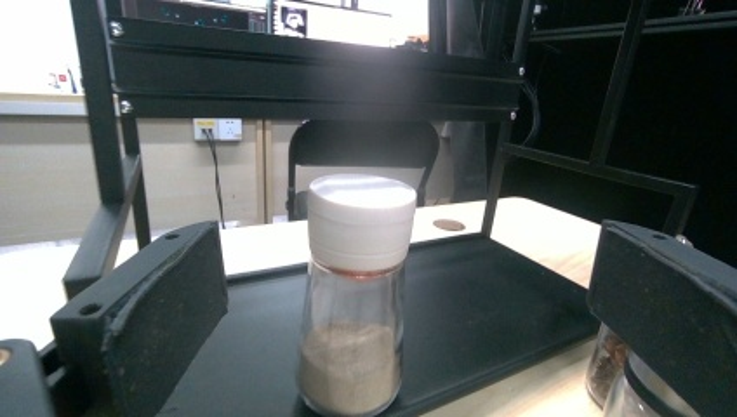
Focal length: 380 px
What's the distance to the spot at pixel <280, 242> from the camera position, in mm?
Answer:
548 mm
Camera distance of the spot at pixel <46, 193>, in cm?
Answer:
149.3 cm
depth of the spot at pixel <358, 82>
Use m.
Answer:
0.383 m
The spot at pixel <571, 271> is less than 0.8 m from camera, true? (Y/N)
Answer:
Y
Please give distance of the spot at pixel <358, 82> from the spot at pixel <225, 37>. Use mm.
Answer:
131 mm
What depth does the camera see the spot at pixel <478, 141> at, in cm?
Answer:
169.3 cm
